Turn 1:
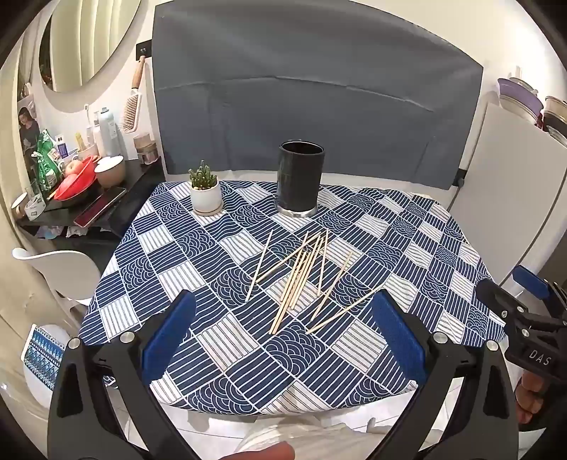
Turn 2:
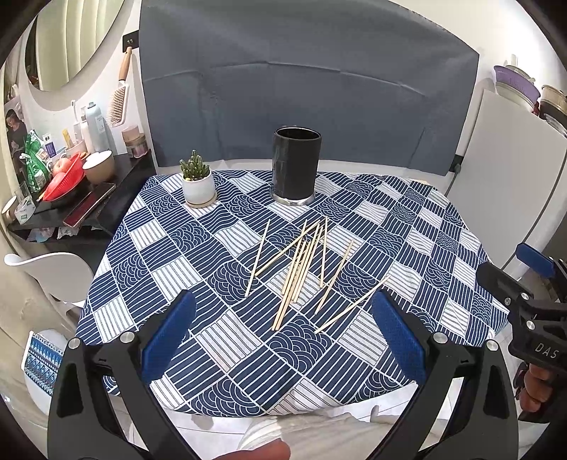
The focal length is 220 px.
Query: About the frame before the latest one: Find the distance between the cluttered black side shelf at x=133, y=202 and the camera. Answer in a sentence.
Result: I'd say 19.6 inches.
